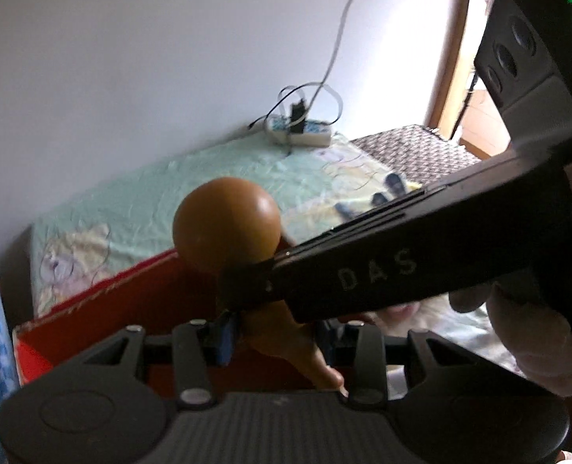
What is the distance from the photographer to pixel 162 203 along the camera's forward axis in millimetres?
513

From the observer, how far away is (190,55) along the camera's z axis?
0.517 metres

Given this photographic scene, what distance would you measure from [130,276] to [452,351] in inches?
9.90

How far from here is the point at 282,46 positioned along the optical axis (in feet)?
2.009

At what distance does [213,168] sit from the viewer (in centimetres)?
60.7

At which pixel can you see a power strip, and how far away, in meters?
(317,137), 0.692 meters

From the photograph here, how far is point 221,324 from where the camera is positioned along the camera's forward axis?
10.7 centimetres

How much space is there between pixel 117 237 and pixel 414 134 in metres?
1.203

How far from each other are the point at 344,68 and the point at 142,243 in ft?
2.449

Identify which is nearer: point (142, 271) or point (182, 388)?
point (182, 388)

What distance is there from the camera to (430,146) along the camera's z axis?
1.095 m

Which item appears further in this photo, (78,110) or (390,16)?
(390,16)

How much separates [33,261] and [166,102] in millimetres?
422

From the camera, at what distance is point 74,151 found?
46.6 centimetres

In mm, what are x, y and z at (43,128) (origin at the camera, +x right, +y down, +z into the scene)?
(-466, -205, 396)

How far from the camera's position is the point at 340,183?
0.586 m

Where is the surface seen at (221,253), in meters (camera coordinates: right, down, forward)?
(-0.028, 0.009, 0.123)

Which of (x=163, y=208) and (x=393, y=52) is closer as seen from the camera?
(x=163, y=208)
